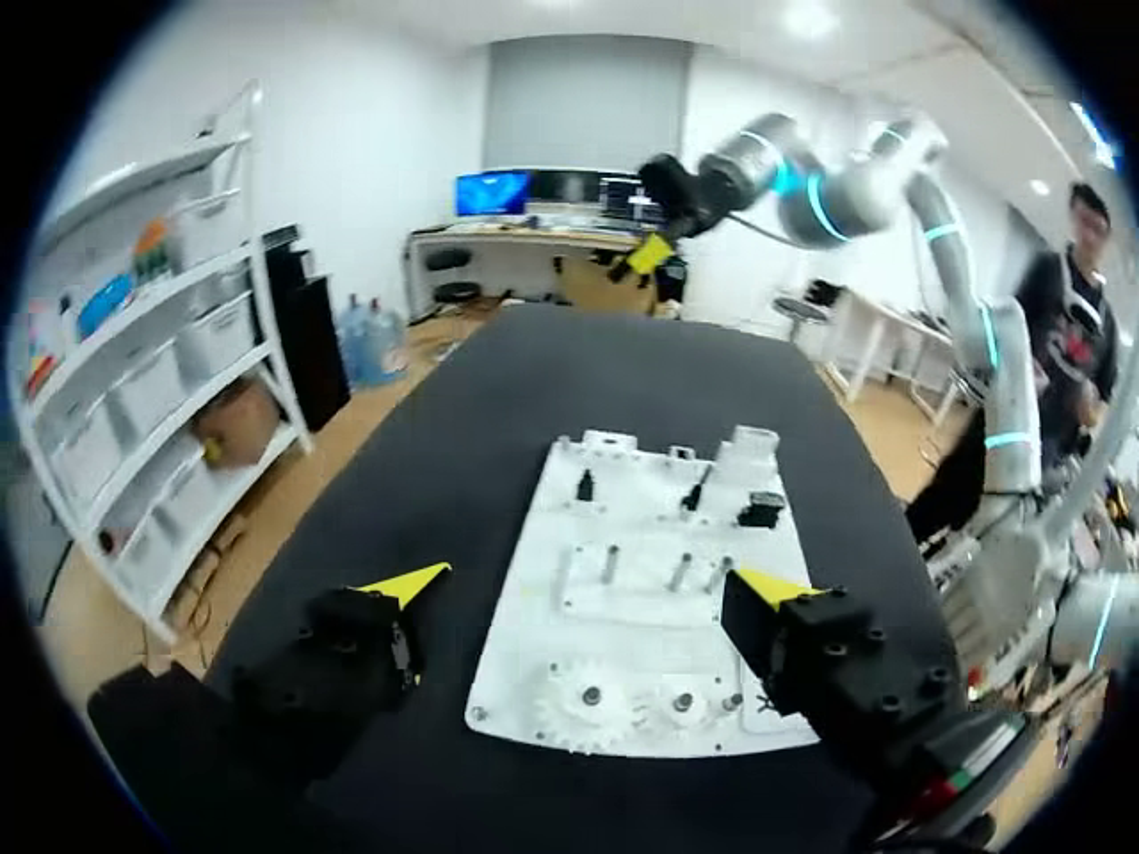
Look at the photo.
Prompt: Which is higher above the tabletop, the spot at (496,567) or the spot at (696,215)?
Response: The spot at (696,215).

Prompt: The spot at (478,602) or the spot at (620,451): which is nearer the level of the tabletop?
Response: The spot at (478,602).

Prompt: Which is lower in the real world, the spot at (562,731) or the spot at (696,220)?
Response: The spot at (562,731).

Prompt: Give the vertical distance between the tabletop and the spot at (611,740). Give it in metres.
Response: Around 0.017 meters.

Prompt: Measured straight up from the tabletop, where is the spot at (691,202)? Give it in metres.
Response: Around 0.266 meters.

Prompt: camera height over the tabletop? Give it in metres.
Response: Around 0.254 meters.

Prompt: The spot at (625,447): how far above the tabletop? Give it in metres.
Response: Around 0.026 meters.

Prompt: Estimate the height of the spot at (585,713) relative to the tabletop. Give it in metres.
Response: Around 0.034 meters.

